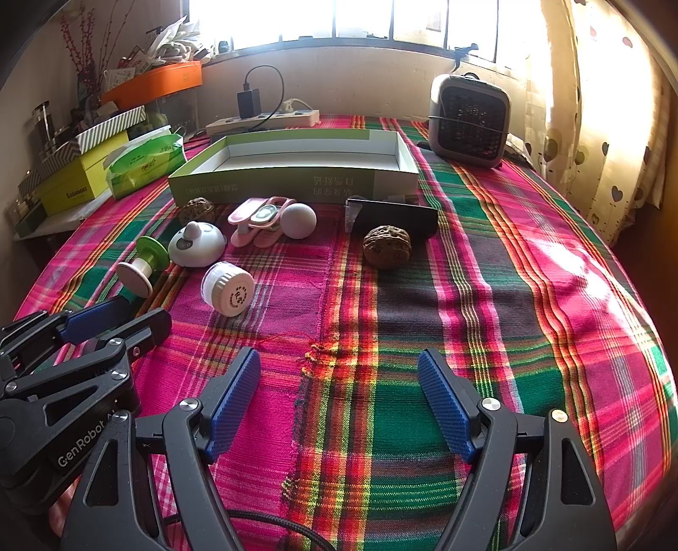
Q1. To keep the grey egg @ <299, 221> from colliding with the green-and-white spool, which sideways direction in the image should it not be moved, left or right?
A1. Left

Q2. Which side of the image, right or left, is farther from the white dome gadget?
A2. Right

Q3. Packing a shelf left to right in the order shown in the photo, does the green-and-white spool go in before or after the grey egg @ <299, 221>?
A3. Before

